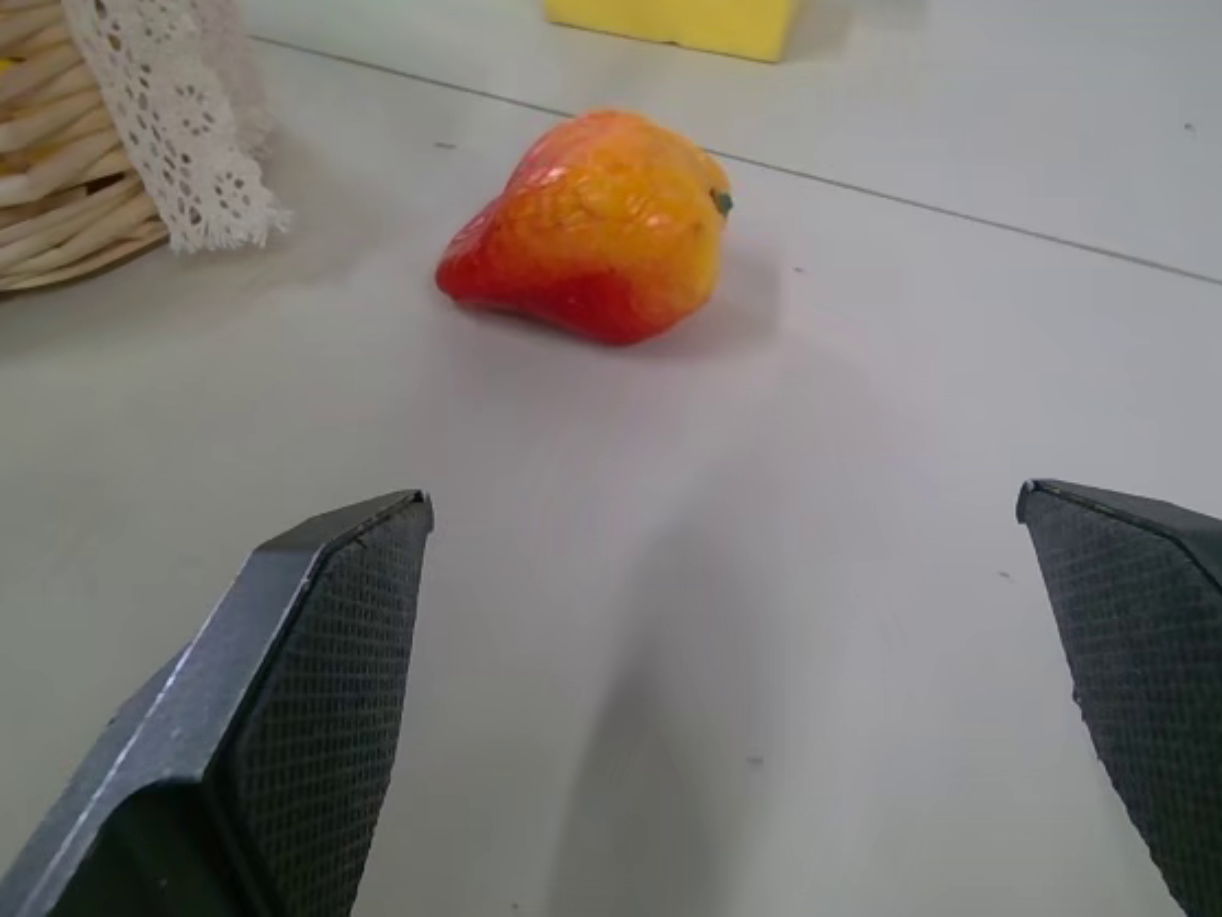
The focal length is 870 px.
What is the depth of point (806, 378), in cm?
20.5
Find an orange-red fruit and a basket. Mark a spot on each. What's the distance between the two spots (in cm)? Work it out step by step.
Orange-red fruit: at (597, 242), depth ≈ 17.9 cm
Basket: at (55, 205), depth ≈ 18.6 cm
Difference across the image ≈ 11.9 cm
Depth difference = 18.6 − 17.9 = 0.7 cm
Distance = √(difference across the image² + depth difference²) = √(11.9² + 0.7²) = 11.9 cm
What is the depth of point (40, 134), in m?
0.177
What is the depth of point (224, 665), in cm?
6.3
